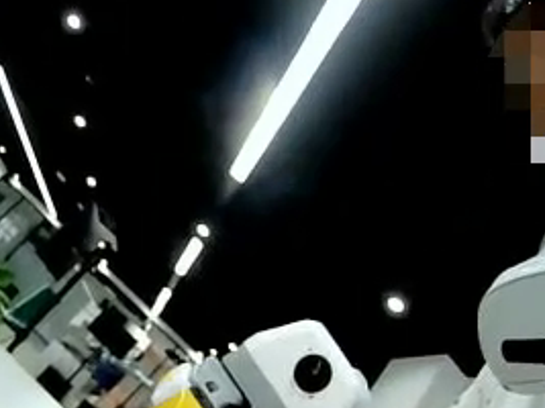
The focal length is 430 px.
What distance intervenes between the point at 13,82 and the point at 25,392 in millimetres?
4612

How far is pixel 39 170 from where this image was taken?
530.9 cm

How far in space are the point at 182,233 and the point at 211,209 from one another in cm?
81.5

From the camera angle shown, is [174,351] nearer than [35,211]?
No

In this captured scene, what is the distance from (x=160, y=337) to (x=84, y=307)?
1.257 m

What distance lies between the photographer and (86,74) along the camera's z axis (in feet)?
12.822

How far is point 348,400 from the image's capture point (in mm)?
231

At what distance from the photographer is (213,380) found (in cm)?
20.9

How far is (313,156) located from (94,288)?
13.568 ft

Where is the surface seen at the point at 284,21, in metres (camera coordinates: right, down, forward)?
(0.131, -1.162, 2.586)

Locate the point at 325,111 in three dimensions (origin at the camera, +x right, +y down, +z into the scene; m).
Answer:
(0.371, -0.629, 2.869)

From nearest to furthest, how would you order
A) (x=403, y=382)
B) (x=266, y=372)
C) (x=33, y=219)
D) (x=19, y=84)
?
1. (x=266, y=372)
2. (x=403, y=382)
3. (x=19, y=84)
4. (x=33, y=219)

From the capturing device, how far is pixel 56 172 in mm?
5504

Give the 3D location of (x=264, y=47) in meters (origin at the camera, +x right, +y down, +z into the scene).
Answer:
(-0.009, -1.054, 2.794)

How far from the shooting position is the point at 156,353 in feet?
19.193

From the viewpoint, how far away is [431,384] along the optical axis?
109.03 inches

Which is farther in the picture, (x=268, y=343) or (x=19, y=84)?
(x=19, y=84)

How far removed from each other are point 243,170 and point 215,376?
281.0 cm

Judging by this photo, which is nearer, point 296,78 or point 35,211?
point 296,78

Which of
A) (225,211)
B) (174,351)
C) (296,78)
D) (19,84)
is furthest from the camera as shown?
(174,351)

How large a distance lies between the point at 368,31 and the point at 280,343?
2452mm

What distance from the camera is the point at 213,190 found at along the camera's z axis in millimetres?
4101

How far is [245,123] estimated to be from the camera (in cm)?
332.6
